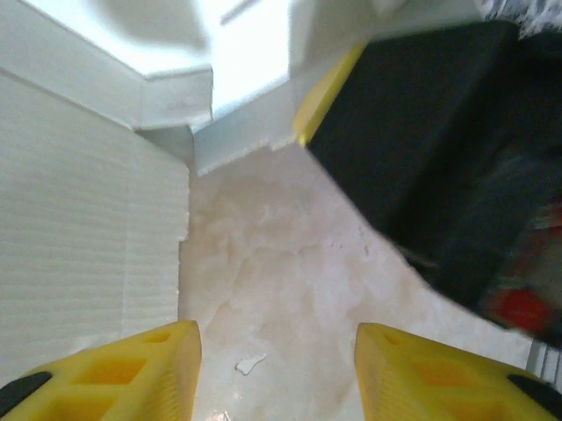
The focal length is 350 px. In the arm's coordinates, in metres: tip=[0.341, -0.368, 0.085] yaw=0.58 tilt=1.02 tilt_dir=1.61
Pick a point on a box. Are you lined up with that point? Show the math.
Box: at (80, 228)
Where the gripper would land if lowered vertically: (278, 339)
Offset right in the picture ≈ -0.043 m
Offset up in the picture ≈ 0.039 m
Picture right, in the arm's axes = (cos(yaw), sin(yaw)) = (cos(0.58), sin(0.58)) = (0.836, 0.548)
Picture up, in the arm's axes = (-sin(yaw), cos(yaw)) = (-0.548, 0.836)
Move = offset right · picture right + offset up · picture up = -0.043 · (0.836, 0.548) + 0.039 · (-0.548, 0.836) = (-0.057, 0.009) m
New position = tip + move = (0.341, -0.368) + (-0.057, 0.009) = (0.284, -0.359) m
Length of the move = √((-0.057)² + 0.009²) = 0.058 m
Lined up (within 0.02 m)? 0.058 ≥ 0.02, so no
